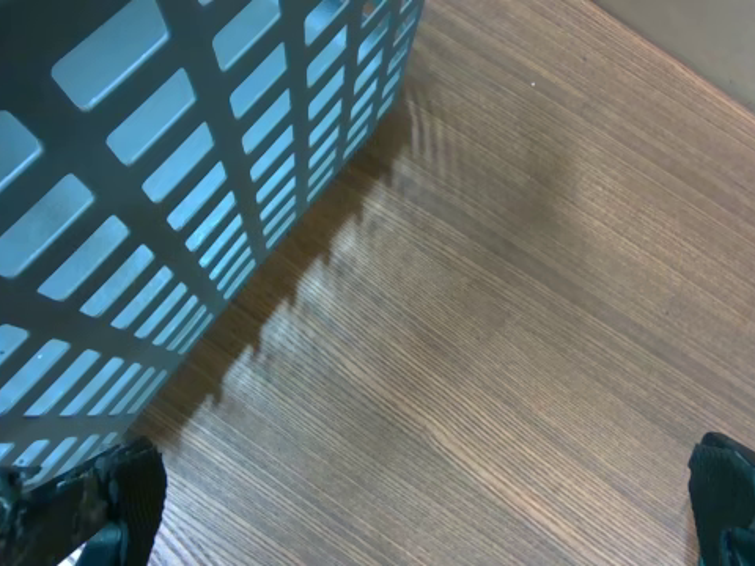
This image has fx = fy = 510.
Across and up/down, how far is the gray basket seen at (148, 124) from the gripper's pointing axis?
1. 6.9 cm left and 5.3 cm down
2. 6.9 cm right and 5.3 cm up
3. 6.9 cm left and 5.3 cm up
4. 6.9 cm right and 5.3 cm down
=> 3.
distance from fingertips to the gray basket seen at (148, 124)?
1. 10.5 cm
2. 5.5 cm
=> 1.
